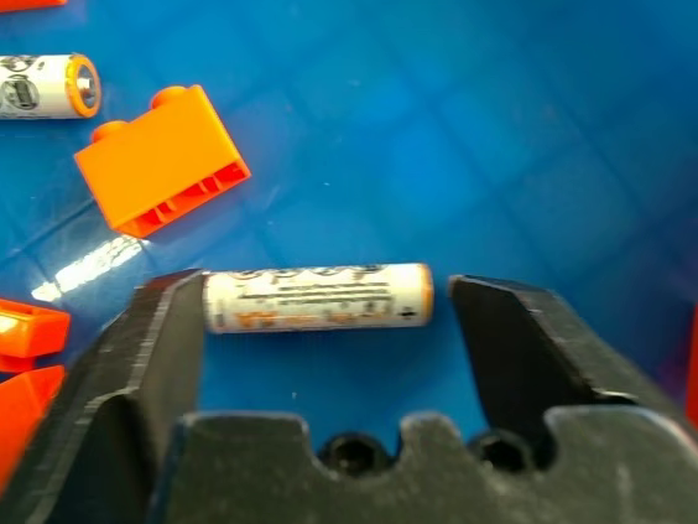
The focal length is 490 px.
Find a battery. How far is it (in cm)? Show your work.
Position in the image: (25, 86)
Edge pixels: (2, 56), (3, 118)
Apparent size = sqrt((3 - 2)**2 + (118 - 56)**2) = 62 px
True size ~ 1.3 cm
Depth = focal length * true size / apparent size = 490 * 1.3 / 62 = 10.3 cm
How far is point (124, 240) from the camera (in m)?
0.114
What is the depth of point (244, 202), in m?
0.112
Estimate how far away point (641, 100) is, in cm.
11.0
